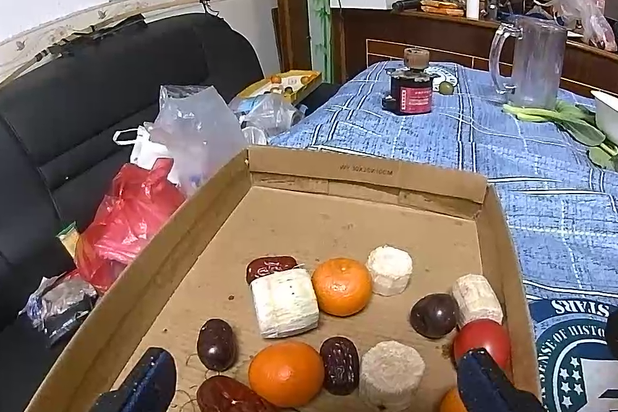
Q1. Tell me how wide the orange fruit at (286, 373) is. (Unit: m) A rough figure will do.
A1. Probably around 0.03 m.

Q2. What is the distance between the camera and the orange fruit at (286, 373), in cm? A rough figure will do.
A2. Depth: 15 cm.

